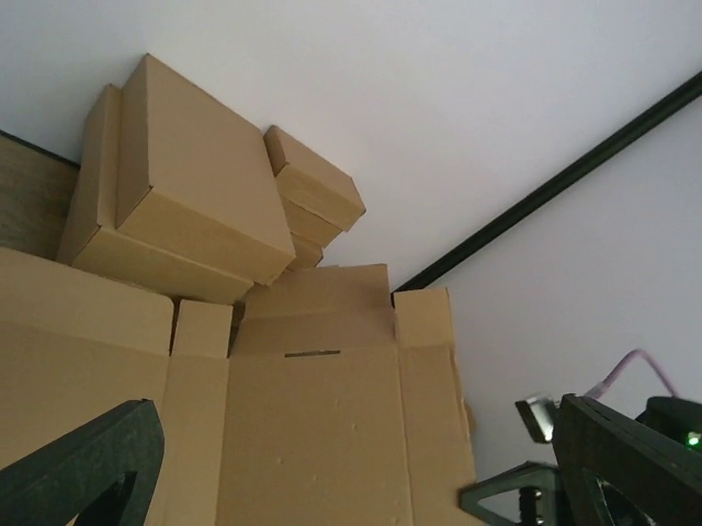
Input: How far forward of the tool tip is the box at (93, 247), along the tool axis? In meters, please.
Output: 0.30 m.
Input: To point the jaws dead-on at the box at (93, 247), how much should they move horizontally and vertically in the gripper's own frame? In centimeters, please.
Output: 25 cm to the left / 8 cm down.
